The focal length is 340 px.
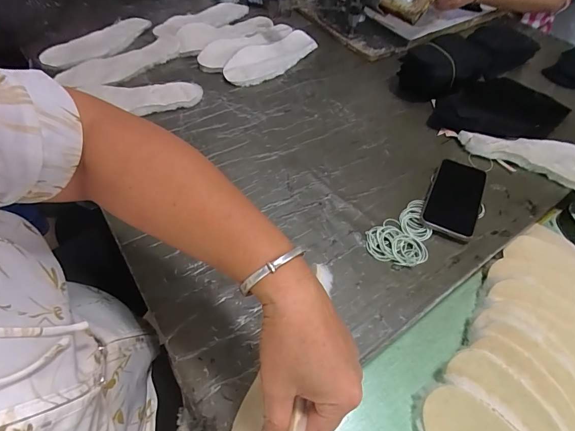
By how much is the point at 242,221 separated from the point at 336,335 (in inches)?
4.06

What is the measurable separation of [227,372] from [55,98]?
0.983ft

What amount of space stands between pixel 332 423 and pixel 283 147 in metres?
0.46

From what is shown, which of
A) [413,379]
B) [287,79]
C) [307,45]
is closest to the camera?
[413,379]

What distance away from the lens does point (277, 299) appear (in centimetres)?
22.6

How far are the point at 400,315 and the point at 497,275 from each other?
0.18 metres

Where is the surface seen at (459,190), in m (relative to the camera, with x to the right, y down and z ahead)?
(0.271, -0.039, 0.534)

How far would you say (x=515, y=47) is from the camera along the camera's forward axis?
76.0cm

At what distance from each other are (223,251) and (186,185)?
0.185 ft

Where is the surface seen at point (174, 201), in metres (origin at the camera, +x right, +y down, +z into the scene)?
(-0.082, -0.010, 0.248)

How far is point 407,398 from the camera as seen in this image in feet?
1.34

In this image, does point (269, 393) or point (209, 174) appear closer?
point (269, 393)

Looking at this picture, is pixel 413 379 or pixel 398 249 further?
pixel 398 249

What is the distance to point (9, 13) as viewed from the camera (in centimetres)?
74.5

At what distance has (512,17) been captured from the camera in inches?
39.63

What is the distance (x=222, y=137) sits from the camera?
2.009 feet

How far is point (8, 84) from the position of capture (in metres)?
0.22

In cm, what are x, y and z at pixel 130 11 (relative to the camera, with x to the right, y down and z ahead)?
(-41.0, -53.3, 89.0)

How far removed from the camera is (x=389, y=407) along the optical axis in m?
0.40

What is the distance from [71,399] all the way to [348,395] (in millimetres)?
180

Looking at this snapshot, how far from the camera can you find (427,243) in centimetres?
49.1

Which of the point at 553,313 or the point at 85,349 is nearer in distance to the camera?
the point at 85,349

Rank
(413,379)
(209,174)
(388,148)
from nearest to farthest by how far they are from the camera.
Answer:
1. (209,174)
2. (413,379)
3. (388,148)
